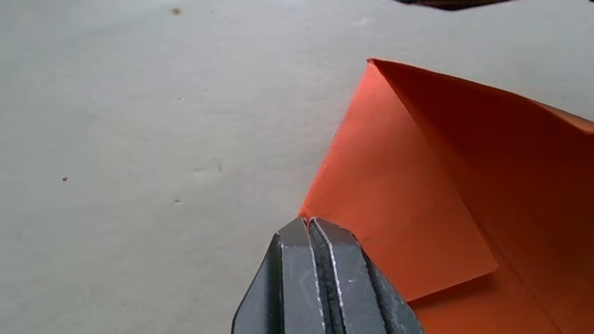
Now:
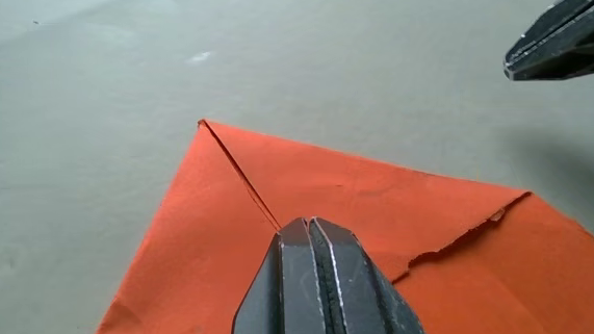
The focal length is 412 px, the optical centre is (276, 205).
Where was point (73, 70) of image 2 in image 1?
[256, 22]
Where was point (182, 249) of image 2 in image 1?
[357, 176]
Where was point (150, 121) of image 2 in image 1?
[322, 71]
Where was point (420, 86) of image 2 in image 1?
[568, 68]
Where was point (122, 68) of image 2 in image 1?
[296, 24]
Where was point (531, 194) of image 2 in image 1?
out of view
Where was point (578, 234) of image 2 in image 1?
out of view
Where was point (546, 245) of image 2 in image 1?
out of view
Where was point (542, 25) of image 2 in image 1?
out of view
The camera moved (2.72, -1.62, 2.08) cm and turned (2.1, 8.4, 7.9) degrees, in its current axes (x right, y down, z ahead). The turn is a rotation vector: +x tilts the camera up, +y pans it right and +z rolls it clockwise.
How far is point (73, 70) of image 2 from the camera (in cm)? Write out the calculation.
Match in image 1: (256, 22)
Lens distortion: small
Corrected for the turn = (256, 22) rotated by (-2.1, -8.4, -7.9) degrees = (171, 45)
Disparity in x = 171 - 73 = 98 px
Pixels from centre = 171 - 276 = -105 px
Depth = (focal length * move right - pixels from centre * move ahead) / disparity = (412 * 2.72 - (-105) * 2.08) / 98 = (1120.64 - (-218.4)) / 98 = 1339.04 / 98 = 13.7 cm
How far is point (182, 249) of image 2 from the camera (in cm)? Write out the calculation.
Match in image 1: (357, 176)
Lens distortion: small
Corrected for the turn = (357, 176) rotated by (-2.1, -8.4, -7.9) degrees = (292, 185)
Disparity in x = 292 - 182 = 110 px
Pixels from centre = 292 - 276 = 16 px
Depth = (focal length * move right - pixels from centre * move ahead) / disparity = (412 * 2.72 - 16 * 2.08) / 110 = (1120.64 - 33.28) / 110 = 1087.36 / 110 = 9.9 cm
